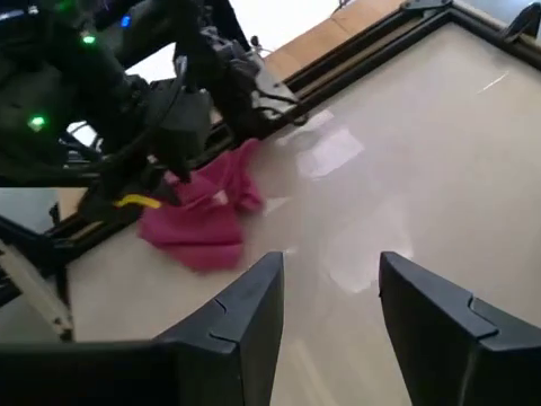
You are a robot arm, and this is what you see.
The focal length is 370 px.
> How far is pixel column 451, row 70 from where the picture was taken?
51.9 centimeters
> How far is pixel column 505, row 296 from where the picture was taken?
34.8 centimeters
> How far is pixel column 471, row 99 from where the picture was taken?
48.0 centimeters
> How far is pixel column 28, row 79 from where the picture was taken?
24.6 centimeters
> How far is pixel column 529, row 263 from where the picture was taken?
35.4 centimeters
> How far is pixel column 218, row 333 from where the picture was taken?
6.1 centimeters
